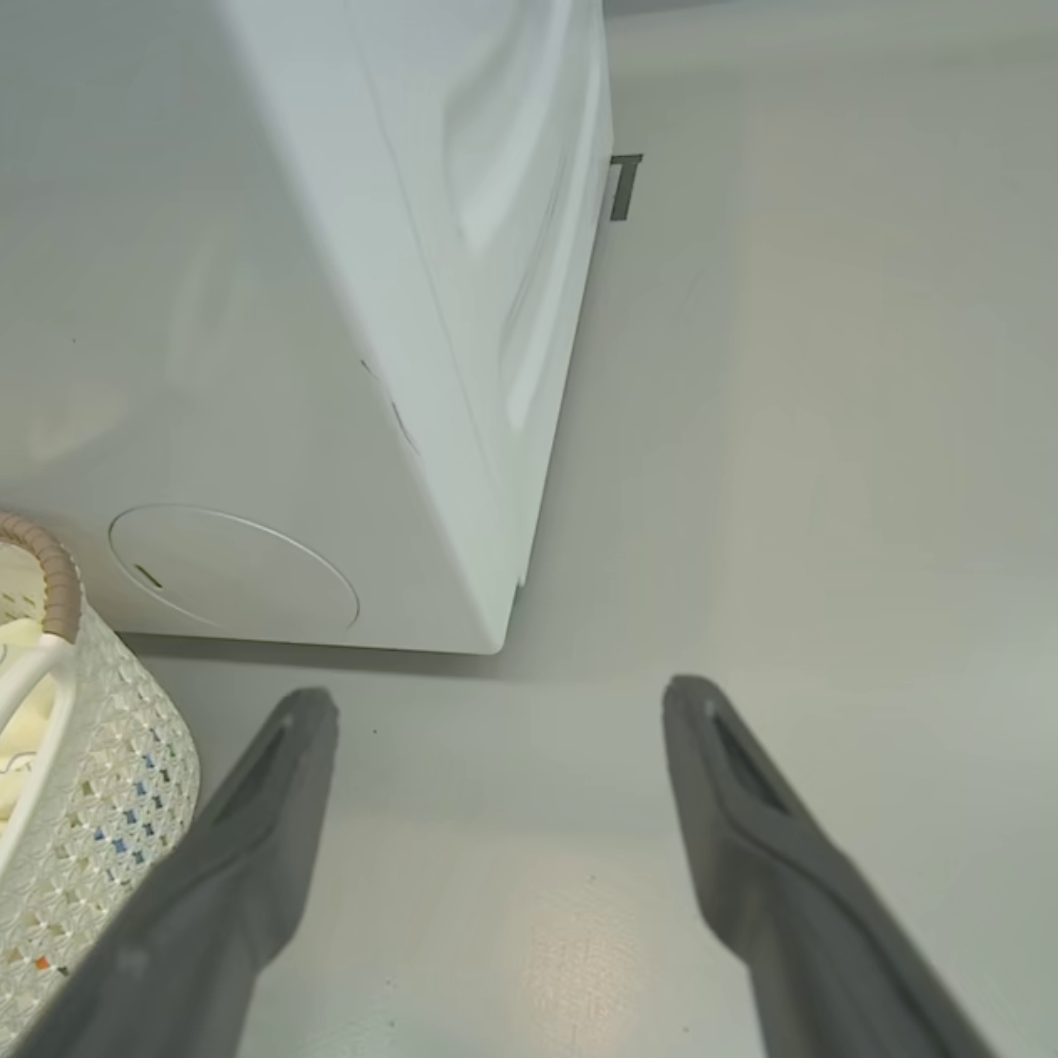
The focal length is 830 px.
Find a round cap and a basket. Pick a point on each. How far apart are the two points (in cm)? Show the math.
Round cap: pixel (233, 568), depth ~ 33.6 cm
Basket: pixel (102, 785), depth ~ 30.1 cm
Gap in the image plane ~ 8.8 cm
Depth gap = 33.6 - 30.1 = 3.5 cm
Total distance = sqrt(gap in the image plane**2 + depth gap**2) = sqrt(8.8**2 + 3.5**2) = 9.5 cm
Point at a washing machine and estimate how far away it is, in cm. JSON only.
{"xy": [421, 253], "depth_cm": 25.0}
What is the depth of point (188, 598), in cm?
37.0
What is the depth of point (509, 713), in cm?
38.0
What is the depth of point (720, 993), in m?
0.299
